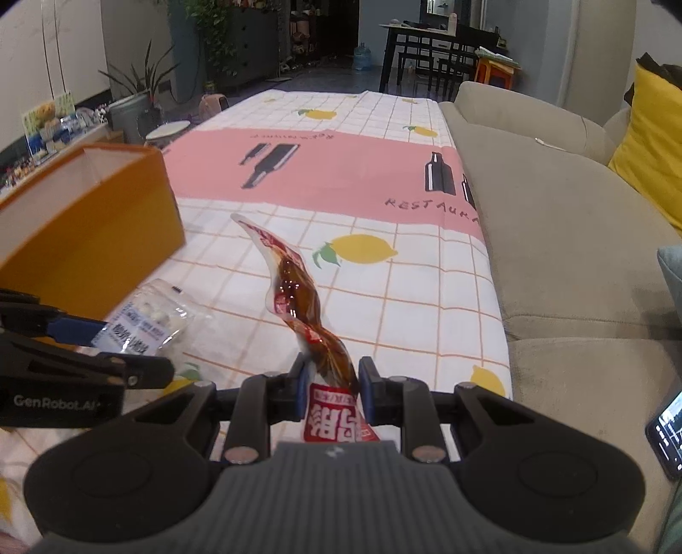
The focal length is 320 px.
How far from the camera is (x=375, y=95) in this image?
84.5cm

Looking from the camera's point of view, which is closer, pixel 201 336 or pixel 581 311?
pixel 201 336

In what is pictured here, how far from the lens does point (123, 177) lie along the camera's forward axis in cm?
21.8

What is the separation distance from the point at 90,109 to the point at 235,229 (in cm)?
197.8

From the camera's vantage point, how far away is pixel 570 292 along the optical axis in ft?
0.960

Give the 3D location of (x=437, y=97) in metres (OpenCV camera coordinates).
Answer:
(1.023, -1.930, 2.714)

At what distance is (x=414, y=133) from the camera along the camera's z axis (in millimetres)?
580

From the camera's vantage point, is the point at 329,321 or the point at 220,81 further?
the point at 220,81

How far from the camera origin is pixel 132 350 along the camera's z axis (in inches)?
5.96

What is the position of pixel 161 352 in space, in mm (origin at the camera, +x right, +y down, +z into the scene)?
(-97, 36, 157)

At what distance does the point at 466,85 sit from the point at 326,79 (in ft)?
9.396

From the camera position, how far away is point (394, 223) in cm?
34.9

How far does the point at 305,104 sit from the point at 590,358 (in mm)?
811

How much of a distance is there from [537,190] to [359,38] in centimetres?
466.0

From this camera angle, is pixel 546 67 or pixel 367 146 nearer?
pixel 367 146

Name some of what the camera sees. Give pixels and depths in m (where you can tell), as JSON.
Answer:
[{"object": "beige sofa", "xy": [575, 255], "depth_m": 0.332}, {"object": "phone", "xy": [667, 431]}]

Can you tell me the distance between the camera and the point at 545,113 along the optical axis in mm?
723

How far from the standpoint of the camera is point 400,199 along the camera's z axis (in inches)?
15.22
